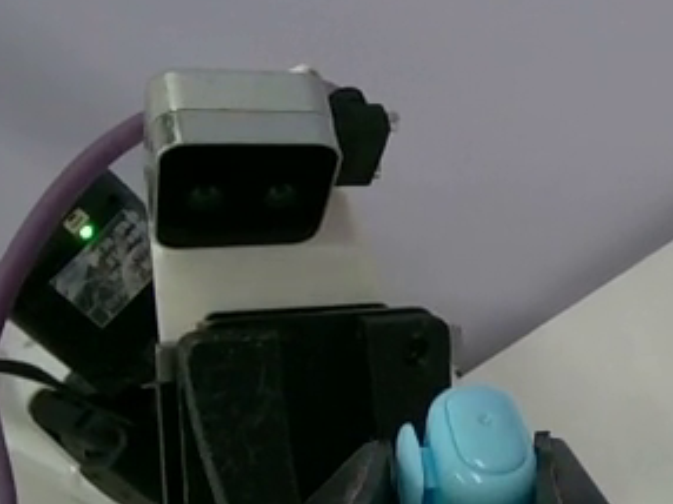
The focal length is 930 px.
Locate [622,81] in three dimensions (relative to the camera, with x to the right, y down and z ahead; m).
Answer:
(0.208, -0.125, 0.669)

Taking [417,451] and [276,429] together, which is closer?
[417,451]

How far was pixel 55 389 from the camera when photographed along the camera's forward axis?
0.366m

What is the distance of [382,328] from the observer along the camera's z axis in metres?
0.229

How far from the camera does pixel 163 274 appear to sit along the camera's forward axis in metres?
0.236

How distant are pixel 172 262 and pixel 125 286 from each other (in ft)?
0.238

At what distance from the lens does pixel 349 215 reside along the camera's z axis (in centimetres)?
25.3

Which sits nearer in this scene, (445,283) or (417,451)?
(417,451)

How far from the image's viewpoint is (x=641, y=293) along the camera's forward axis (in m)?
0.632

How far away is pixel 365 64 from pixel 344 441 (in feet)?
1.600

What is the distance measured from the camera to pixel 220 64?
67.9 cm

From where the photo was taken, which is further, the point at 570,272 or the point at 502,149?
the point at 570,272

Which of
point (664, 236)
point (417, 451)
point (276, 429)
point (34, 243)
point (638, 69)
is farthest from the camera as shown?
point (664, 236)

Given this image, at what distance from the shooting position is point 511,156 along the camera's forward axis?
27.67 inches

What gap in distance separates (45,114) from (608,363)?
421mm

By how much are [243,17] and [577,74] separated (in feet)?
0.774

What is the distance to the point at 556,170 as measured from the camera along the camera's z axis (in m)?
0.706

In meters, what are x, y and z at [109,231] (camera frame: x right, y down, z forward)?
(-0.068, -0.005, 0.301)

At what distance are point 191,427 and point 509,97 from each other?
0.511 meters

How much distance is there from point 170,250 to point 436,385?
0.073m

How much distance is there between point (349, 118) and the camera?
233mm

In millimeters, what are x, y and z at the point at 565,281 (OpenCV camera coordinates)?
(189, 24, 751)

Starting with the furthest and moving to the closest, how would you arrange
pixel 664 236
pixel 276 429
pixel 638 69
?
pixel 664 236
pixel 638 69
pixel 276 429
